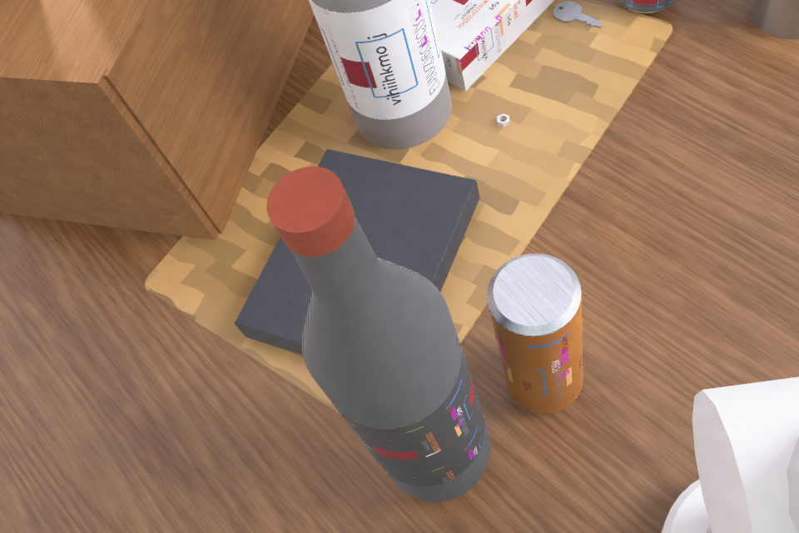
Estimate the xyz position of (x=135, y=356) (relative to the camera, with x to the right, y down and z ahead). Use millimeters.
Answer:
(-213, 73, 640)

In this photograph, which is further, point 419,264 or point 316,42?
point 316,42

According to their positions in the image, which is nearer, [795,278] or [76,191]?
[795,278]

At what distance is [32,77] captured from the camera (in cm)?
53.4

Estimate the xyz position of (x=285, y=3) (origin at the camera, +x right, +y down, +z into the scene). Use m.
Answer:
(-0.107, -0.245, 0.739)

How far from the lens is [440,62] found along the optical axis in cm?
64.8

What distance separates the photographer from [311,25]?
2.611 feet

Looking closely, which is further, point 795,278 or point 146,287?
point 146,287

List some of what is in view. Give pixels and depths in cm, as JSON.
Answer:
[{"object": "key", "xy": [573, 14], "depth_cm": 72.4}, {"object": "can", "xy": [538, 331], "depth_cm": 43.6}]

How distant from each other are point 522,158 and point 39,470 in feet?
1.485

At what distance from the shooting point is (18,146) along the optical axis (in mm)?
623

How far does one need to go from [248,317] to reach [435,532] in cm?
21.0

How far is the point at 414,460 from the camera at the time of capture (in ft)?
1.478

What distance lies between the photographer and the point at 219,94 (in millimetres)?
651

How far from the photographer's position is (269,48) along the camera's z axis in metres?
0.721

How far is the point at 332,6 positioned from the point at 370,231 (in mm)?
170

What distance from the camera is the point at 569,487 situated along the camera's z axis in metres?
0.520

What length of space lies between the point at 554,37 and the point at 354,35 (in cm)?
22.6
